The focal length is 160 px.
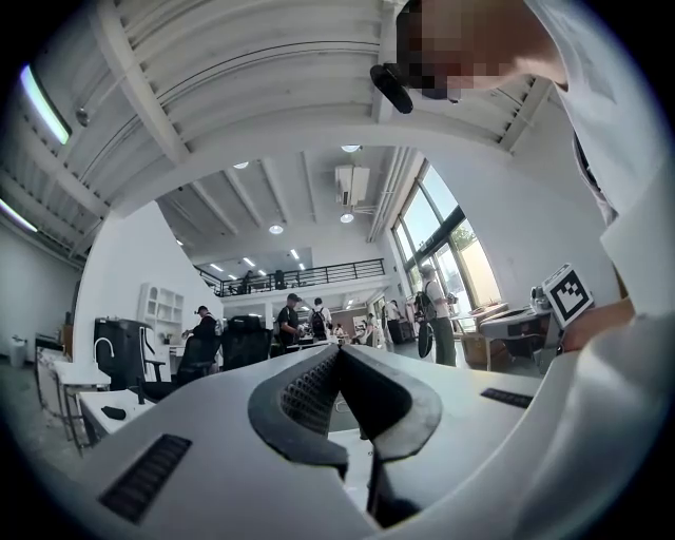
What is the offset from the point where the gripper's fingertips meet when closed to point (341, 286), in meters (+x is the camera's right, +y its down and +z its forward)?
(0.169, 0.696, 6.533)

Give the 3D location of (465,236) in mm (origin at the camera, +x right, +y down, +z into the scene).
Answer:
(2898, -718, 2986)

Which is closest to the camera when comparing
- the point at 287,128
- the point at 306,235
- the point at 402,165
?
the point at 287,128

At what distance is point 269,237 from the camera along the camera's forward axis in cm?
752.5

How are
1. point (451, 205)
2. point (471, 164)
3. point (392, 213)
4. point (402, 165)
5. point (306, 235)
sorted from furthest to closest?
1. point (306, 235)
2. point (392, 213)
3. point (402, 165)
4. point (451, 205)
5. point (471, 164)

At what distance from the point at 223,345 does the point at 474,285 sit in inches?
177.46

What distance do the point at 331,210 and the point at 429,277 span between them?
19.521ft

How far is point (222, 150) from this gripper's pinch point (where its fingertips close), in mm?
1784

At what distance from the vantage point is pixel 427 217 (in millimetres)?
4206

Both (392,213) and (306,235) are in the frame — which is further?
(306,235)

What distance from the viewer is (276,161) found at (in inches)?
185.66

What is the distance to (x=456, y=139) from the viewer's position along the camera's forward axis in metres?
1.165

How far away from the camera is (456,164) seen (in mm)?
2330

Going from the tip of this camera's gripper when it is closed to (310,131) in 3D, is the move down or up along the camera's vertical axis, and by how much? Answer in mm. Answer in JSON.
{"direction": "up", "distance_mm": 1190}

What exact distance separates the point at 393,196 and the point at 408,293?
140.29 inches

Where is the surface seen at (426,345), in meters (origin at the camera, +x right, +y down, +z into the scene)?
(1.265, 1.088, 1.950)

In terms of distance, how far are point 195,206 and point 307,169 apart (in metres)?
4.869

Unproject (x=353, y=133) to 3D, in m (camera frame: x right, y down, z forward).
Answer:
(0.146, -1.173, 1.132)

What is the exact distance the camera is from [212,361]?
1164mm

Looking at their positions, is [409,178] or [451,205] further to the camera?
[409,178]

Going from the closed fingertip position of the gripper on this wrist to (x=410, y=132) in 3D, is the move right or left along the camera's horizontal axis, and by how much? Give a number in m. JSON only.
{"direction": "right", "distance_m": 0.675}

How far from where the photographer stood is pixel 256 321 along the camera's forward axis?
154.0 centimetres

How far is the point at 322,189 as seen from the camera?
6023 mm

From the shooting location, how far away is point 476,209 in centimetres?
219.9

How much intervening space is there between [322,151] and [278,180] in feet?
6.680

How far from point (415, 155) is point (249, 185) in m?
5.853

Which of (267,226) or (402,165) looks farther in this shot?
(267,226)
